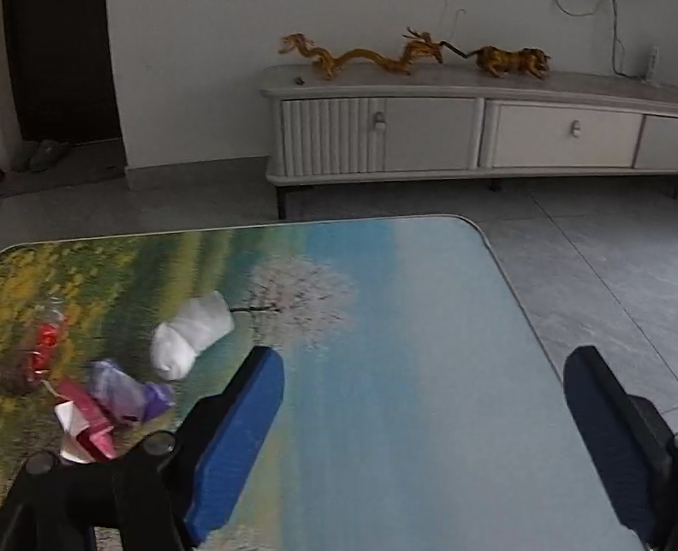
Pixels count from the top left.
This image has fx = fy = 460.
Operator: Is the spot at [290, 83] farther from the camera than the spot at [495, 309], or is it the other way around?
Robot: spot at [290, 83]
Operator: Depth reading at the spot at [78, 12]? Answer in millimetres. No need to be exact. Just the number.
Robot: 1676
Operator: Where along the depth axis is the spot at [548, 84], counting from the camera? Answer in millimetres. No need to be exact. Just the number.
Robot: 1237
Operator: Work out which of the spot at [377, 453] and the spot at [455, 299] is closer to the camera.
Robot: spot at [377, 453]
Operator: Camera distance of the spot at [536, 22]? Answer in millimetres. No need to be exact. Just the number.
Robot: 1295
